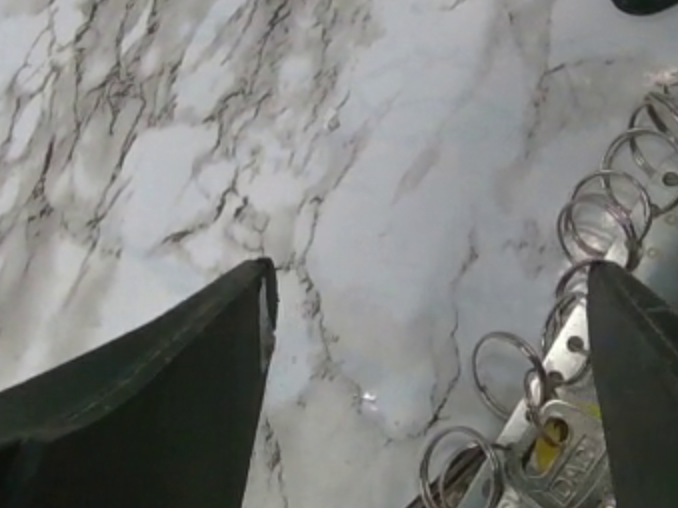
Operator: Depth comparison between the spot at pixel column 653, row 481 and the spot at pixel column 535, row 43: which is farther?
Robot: spot at pixel column 535, row 43
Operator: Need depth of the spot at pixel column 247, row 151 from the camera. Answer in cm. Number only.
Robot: 24.6
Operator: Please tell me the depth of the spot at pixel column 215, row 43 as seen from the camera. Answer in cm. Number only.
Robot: 26.1
